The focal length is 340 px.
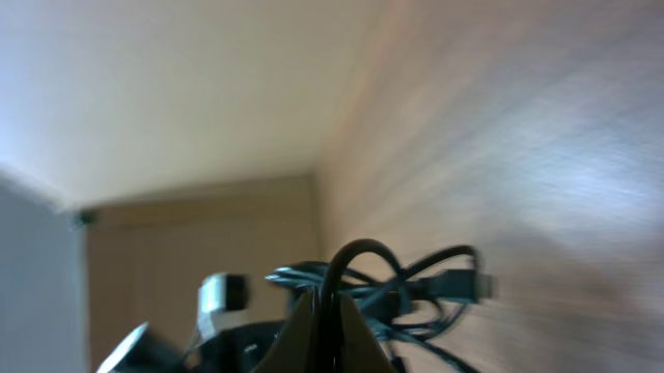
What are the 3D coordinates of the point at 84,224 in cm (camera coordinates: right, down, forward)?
(-76.5, 12.1, 104.5)

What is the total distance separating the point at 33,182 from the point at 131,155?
29.1cm

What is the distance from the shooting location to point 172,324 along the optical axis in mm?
1013

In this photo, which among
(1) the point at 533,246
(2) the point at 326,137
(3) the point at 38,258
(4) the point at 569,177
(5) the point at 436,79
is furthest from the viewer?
(3) the point at 38,258

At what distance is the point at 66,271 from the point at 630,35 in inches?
51.81

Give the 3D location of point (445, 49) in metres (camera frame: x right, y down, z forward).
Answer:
(0.118, -0.138, 0.339)

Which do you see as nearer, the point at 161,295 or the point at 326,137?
the point at 326,137

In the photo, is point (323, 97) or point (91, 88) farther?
point (323, 97)

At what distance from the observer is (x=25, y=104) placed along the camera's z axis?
20.98 inches

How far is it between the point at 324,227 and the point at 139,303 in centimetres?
60.8

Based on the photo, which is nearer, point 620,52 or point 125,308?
point 620,52

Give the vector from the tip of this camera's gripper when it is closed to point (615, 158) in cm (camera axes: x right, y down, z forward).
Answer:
(16.7, -5.1, 9.9)

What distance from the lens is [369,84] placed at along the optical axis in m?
0.544

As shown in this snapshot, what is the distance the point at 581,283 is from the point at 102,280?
3.926ft

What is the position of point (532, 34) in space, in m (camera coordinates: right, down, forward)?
(0.146, -0.108, 0.238)

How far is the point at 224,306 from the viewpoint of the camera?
35.8 centimetres

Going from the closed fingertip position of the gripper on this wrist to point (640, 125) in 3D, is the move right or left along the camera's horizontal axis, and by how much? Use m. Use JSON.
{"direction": "right", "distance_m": 0.169}

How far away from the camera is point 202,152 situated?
0.844 m

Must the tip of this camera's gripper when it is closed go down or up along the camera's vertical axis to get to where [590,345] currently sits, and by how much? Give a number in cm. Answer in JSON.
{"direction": "down", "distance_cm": 7.2}

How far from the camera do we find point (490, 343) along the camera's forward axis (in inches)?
12.76

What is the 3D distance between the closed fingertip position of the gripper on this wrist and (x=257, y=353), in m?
0.272

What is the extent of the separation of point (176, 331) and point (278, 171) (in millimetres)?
577

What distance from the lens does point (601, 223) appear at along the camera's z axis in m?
0.206

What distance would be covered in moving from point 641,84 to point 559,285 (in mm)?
141

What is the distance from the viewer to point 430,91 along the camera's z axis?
37.6 cm

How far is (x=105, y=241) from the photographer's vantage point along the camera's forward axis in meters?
1.043

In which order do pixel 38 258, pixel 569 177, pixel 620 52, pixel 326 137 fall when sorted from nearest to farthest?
1. pixel 620 52
2. pixel 569 177
3. pixel 326 137
4. pixel 38 258
